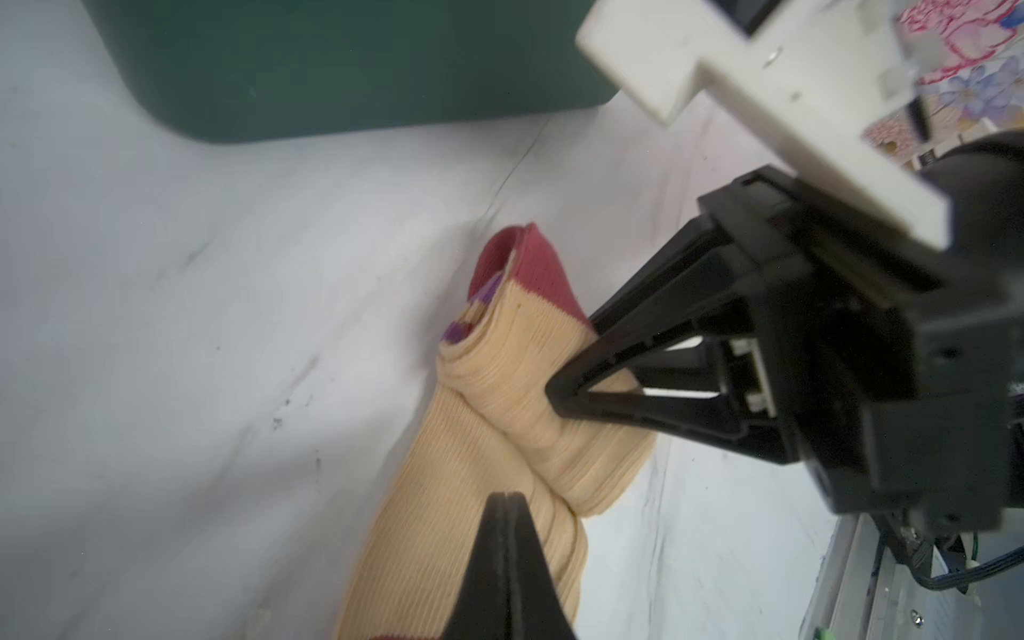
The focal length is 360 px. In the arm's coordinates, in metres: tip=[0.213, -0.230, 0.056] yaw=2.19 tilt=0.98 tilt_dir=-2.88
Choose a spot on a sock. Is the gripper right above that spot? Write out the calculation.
Sock: pixel (496, 441)
Going straight down, the gripper lands at: (451, 510)
Error right in the picture ≈ 0.016 m
Error up in the picture ≈ 0.022 m
Picture right, in the arm's axes = (cos(yaw), sin(yaw)) = (cos(2.19), sin(2.19)) = (-0.580, 0.814)
Picture up, in the arm's axes = (-sin(yaw), cos(yaw)) = (-0.814, -0.580)
Move = error right · picture right + error up · picture up = 0.016 · (-0.580, 0.814) + 0.022 · (-0.814, -0.580) = (-0.027, 0.000) m
New position = tip + move = (0.213, -0.230) + (-0.027, 0.000) = (0.186, -0.230) m
Length of the move = √((-0.027)² + 0.000²) = 0.027 m
Lined up (within 0.02 m)? 0.027 ≥ 0.02, so no
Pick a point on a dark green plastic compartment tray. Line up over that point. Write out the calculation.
Dark green plastic compartment tray: pixel (236, 70)
Going straight down, the gripper lands at: (451, 510)
Error right in the picture ≈ -0.089 m
Error up in the picture ≈ 0.118 m
Picture right, in the arm's axes = (cos(yaw), sin(yaw)) = (cos(2.19), sin(2.19)) = (-0.580, 0.814)
Picture up, in the arm's axes = (-sin(yaw), cos(yaw)) = (-0.814, -0.580)
Move = error right · picture right + error up · picture up = -0.089 · (-0.580, 0.814) + 0.118 · (-0.814, -0.580) = (-0.044, -0.141) m
New position = tip + move = (0.213, -0.230) + (-0.044, -0.141) = (0.169, -0.371) m
Length of the move = √((-0.044)² + (-0.141)²) = 0.148 m
Lined up already (within 0.02 m)? 0.148 ≥ 0.02, so no
